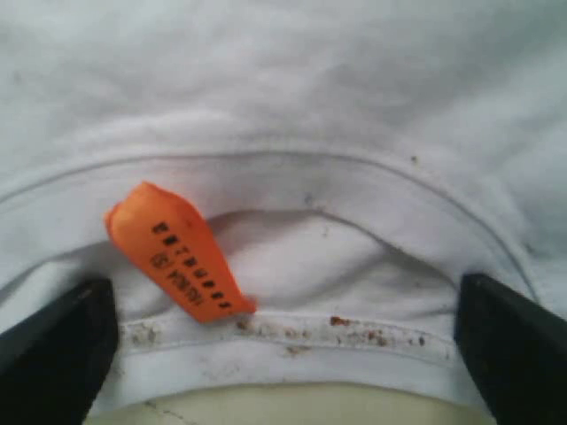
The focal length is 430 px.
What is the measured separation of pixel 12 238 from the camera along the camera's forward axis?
0.10 meters

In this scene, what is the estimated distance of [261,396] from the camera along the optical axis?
5.23 inches

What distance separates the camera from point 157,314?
121 mm

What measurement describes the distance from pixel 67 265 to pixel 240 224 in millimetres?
44

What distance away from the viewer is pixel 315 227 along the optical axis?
110 mm

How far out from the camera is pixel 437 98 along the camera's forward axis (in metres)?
0.10

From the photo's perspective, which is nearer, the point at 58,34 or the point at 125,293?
the point at 58,34

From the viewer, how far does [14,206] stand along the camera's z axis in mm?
103

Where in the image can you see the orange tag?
[177, 262]

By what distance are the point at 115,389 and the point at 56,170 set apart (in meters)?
0.07

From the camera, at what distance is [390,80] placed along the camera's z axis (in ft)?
0.31

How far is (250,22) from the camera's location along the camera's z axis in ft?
0.30

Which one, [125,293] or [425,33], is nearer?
[425,33]

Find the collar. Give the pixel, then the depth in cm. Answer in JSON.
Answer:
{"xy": [293, 177], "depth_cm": 10.4}

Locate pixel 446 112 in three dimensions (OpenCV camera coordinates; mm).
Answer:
(38, -18, 101)

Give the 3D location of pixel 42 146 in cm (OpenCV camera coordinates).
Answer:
(-5.4, -1.0, 10.0)

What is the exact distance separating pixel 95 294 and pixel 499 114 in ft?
0.34

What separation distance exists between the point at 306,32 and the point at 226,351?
0.09 meters
